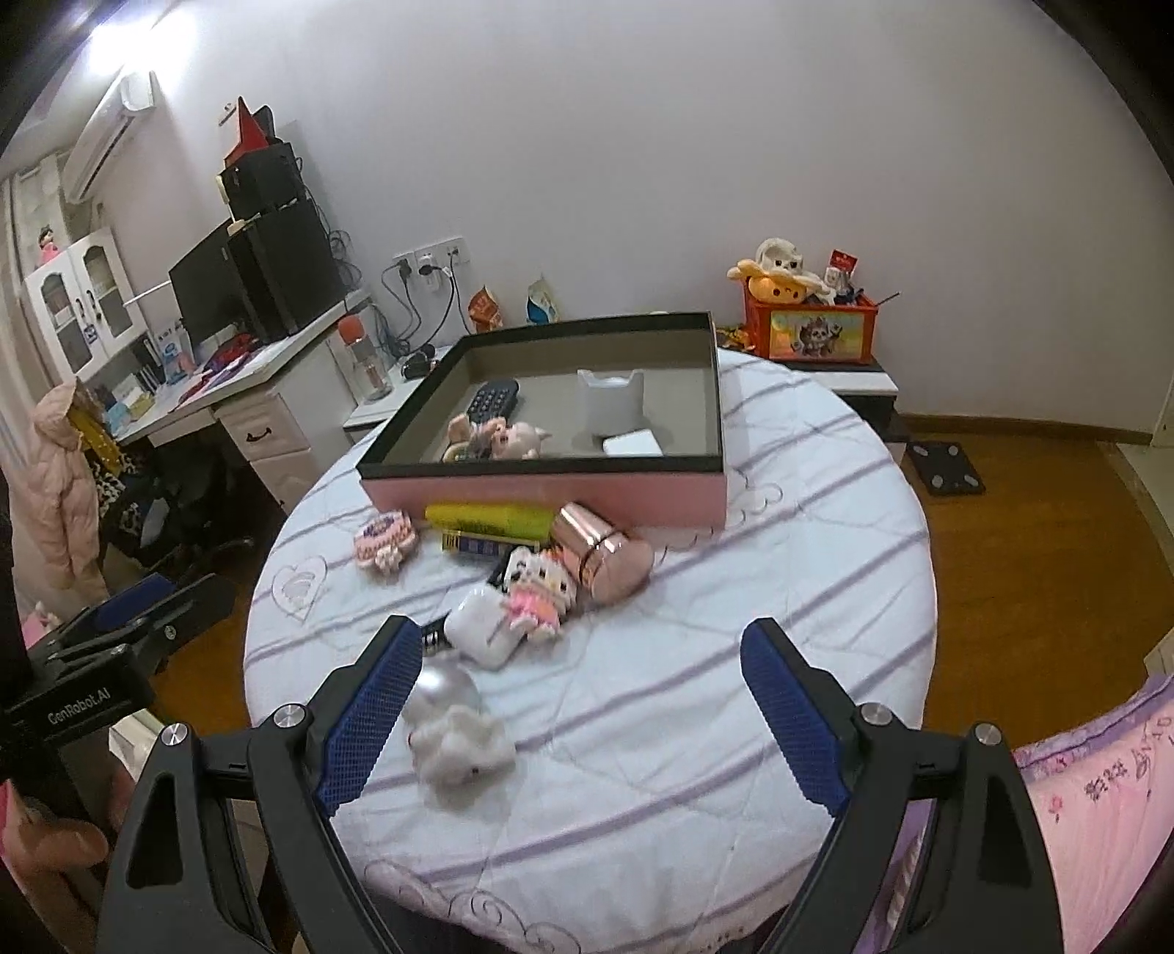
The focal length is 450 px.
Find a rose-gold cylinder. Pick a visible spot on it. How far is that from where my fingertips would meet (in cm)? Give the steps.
Where the fingertips would meet: at (582, 627), depth ≈ 12.9 cm
Rose-gold cylinder: at (609, 561), depth ≈ 25.0 cm
Ahead = object depth − fingertip depth = 25.0 − 12.9 = 12.1 cm
Right of the fingertips ≈ 1.6 cm
Down from the fingertips ≈ -0.4 cm
Distance = √(ahead² + right² + down²) = √(12.1² + 1.6² + (-0.4)²) = 12.2 cm
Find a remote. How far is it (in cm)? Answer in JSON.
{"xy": [495, 398], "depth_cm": 43.7}
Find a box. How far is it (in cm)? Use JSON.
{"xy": [679, 488], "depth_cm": 28.0}
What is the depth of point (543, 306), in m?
1.139
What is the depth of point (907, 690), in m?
0.183
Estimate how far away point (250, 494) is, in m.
1.680
